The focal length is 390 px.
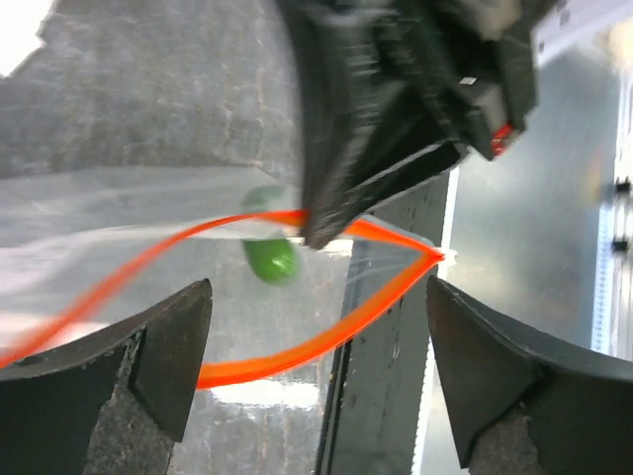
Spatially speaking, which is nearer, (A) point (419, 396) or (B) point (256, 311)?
(B) point (256, 311)

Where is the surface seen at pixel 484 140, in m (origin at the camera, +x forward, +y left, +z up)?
(0.134, -0.056, 0.034)

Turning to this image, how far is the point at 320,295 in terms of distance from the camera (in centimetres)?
45.6

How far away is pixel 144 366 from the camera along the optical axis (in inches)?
3.64

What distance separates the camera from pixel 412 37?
85mm

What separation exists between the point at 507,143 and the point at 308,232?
8.6 cm

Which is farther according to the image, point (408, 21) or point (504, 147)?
point (504, 147)

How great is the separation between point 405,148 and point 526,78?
1.85 inches

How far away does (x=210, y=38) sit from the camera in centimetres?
42.4

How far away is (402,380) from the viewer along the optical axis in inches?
19.32

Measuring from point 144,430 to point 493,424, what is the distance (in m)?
0.083

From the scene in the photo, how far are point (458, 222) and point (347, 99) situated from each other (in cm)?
48.8

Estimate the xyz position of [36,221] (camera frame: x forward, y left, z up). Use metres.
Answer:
(0.345, 0.257, 0.016)

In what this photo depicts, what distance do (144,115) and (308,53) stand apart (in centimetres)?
33.8

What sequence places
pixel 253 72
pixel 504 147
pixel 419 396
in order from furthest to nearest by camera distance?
pixel 419 396, pixel 253 72, pixel 504 147

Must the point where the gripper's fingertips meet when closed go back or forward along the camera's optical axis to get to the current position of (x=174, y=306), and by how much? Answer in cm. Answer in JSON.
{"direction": "back", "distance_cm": 3.7}

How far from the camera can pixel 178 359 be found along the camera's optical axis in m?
0.113

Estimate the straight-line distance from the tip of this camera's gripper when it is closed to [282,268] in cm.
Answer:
28.5

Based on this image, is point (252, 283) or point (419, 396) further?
point (419, 396)

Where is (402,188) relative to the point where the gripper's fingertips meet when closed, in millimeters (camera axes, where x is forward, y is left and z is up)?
(19, -36, 40)

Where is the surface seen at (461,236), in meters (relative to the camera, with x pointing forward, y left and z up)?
(0.553, -0.199, 0.004)

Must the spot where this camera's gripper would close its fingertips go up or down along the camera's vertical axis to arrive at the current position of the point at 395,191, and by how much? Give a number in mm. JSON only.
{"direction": "up", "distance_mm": 39}

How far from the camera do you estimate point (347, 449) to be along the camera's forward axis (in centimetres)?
45.4

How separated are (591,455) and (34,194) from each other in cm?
42.2

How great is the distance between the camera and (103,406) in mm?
75

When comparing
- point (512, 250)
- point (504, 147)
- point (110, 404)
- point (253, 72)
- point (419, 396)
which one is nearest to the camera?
point (110, 404)

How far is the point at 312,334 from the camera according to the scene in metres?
0.447
